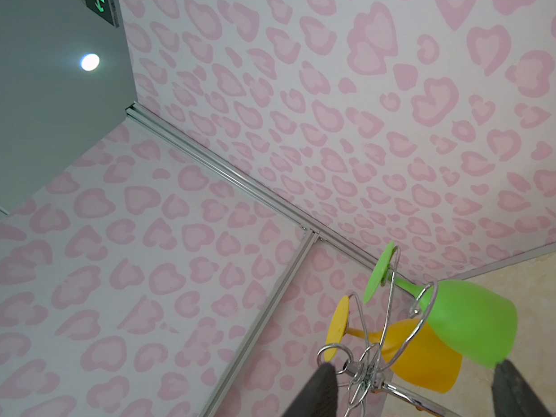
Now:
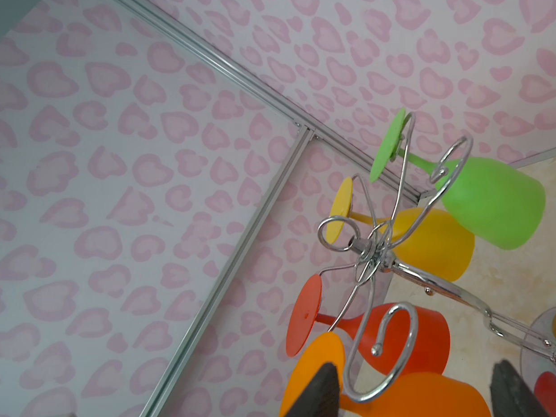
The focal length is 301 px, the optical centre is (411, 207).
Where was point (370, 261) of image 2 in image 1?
[361, 383]
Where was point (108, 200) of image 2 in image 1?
[122, 310]
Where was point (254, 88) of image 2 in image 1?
[267, 198]
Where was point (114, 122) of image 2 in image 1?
[140, 236]
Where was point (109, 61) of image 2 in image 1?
[145, 184]
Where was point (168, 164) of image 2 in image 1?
[182, 272]
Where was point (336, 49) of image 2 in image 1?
[340, 170]
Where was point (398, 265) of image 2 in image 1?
[387, 386]
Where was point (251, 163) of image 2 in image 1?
[258, 266]
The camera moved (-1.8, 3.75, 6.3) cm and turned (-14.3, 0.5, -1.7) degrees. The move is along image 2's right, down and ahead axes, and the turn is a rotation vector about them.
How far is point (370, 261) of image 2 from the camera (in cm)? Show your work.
Match in image 1: (361, 383)
Lens distortion: small, but non-square pixels can throw off triangulation
Depth ≈ 25.1 cm
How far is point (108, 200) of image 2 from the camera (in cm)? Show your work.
Match in image 1: (122, 310)
Lens distortion: small, but non-square pixels can throw off triangulation
Depth ≈ 64.0 cm
